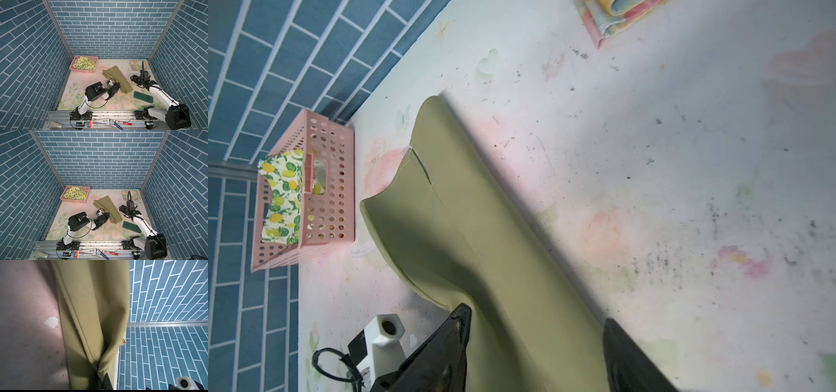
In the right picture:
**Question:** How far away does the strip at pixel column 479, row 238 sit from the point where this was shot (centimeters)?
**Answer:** 24.8 centimeters.

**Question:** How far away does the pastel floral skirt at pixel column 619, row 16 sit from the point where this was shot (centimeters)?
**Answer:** 19.8 centimeters.

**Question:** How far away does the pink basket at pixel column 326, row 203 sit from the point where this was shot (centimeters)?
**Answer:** 41.4 centimeters.

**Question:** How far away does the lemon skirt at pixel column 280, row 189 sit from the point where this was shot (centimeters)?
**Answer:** 55.4 centimeters.

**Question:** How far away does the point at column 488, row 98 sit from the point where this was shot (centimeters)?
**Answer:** 29.2 centimeters.

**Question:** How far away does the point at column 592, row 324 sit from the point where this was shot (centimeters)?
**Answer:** 18.4 centimeters.

